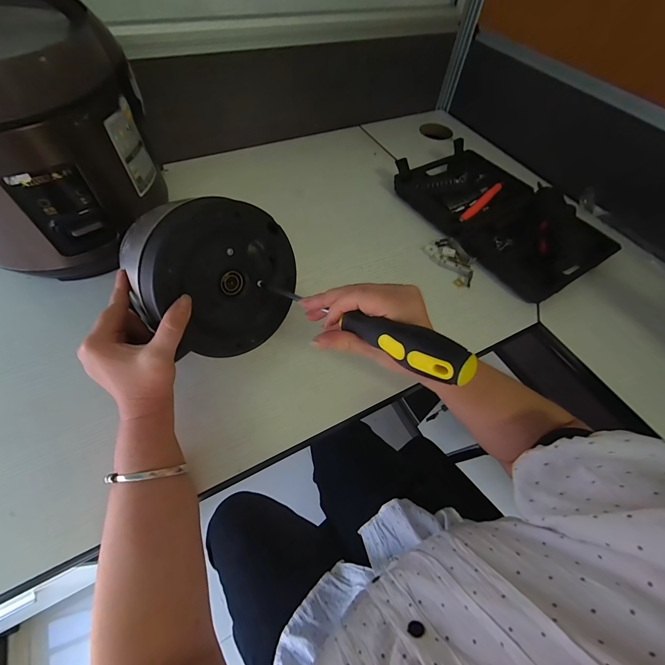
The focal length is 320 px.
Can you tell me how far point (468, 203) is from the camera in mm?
570

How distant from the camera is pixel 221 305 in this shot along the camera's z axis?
31.0cm

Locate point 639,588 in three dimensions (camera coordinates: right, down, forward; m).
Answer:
(0.174, 0.145, 0.179)

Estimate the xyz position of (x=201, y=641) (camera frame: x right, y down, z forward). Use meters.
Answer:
(-0.101, 0.237, 0.242)

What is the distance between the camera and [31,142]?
34.2 centimetres

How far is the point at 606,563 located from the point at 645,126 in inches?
24.42

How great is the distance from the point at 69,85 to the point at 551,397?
750 millimetres

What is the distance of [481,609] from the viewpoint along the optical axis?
8.20 inches

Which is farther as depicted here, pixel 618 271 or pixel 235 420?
pixel 618 271

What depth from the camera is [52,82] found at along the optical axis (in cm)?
33.0

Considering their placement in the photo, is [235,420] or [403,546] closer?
[235,420]

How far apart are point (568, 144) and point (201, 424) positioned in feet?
2.607

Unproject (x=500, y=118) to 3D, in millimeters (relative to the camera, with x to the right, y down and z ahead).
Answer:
(377, -479, 706)

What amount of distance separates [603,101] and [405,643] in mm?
753

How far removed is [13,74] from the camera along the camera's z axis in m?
0.310

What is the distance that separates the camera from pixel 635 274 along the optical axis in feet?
1.638

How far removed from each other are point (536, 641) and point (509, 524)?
0.323 feet

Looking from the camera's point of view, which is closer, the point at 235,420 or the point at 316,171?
the point at 235,420

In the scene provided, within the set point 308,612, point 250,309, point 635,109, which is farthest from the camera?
point 635,109

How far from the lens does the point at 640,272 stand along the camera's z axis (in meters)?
0.503

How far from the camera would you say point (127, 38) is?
0.626 m

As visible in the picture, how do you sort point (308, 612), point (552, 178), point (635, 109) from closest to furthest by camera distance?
point (308, 612)
point (635, 109)
point (552, 178)

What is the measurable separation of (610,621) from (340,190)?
1.982ft
